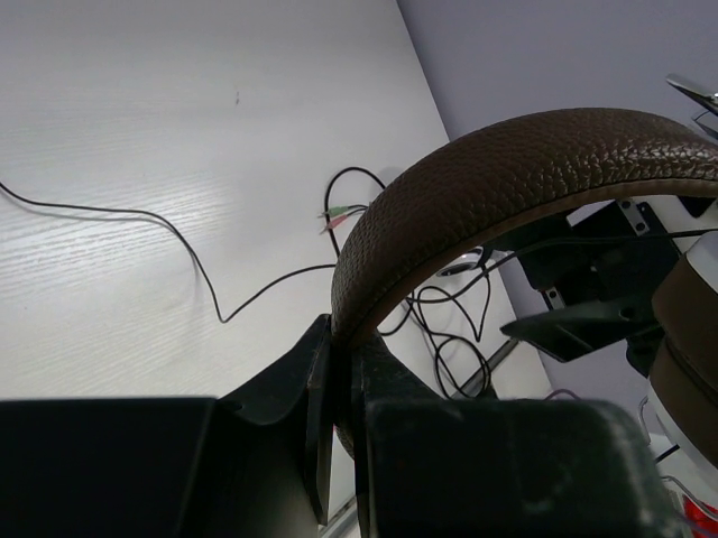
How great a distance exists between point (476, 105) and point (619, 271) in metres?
0.610

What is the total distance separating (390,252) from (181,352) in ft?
1.301

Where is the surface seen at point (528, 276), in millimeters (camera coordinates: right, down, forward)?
(137, 1, 361)

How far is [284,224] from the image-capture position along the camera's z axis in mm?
556

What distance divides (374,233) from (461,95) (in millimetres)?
829

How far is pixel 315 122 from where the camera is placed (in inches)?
24.86

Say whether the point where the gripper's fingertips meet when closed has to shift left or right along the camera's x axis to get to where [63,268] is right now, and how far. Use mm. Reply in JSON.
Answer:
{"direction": "left", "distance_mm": 258}

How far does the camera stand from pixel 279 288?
1.746 feet

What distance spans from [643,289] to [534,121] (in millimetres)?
252

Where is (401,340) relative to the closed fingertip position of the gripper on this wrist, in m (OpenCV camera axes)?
(0.064, 0.080, 0.504)

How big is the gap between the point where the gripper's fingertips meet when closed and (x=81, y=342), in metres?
0.337

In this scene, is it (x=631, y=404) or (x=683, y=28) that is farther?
(x=631, y=404)

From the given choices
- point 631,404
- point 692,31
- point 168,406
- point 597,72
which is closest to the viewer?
point 168,406

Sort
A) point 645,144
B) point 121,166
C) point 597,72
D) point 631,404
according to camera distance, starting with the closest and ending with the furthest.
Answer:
point 645,144
point 121,166
point 597,72
point 631,404

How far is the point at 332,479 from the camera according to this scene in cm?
11.5

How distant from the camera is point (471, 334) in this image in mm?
775

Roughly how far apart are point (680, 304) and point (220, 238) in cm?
43.8

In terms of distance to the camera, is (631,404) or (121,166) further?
(631,404)

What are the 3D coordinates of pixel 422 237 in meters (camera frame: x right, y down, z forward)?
(0.013, -0.008, 0.094)

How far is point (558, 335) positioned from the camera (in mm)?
304

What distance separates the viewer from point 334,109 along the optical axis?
26.18 inches

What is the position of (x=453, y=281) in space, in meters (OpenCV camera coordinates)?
(0.160, 0.012, 0.769)

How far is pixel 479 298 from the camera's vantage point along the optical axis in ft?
2.682

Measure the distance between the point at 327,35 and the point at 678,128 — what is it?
27.56 inches

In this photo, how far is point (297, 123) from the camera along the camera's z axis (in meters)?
0.607

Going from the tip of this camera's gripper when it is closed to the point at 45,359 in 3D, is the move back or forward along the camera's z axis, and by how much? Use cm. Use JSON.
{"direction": "forward", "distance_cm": 21.2}

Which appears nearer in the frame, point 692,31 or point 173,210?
point 173,210
